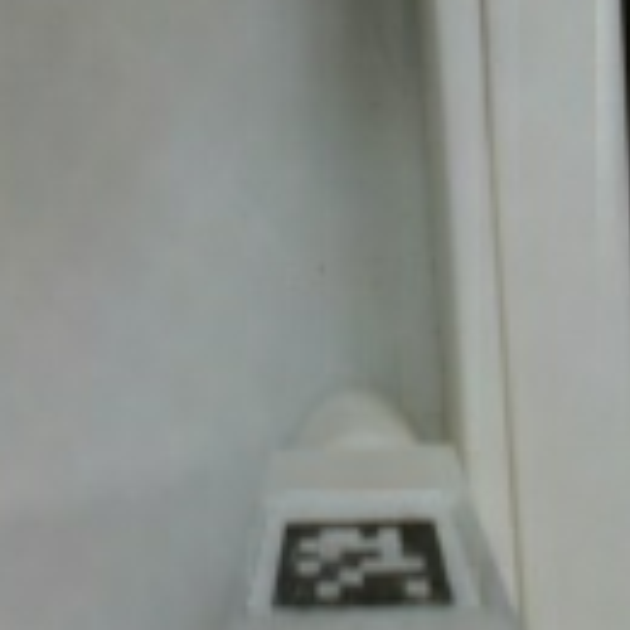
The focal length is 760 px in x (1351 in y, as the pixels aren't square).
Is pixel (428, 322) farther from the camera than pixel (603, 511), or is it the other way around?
pixel (428, 322)

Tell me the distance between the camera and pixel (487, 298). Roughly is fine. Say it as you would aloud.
five inches

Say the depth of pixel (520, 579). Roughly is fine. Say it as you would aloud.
five inches

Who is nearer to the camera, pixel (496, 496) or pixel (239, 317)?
pixel (496, 496)

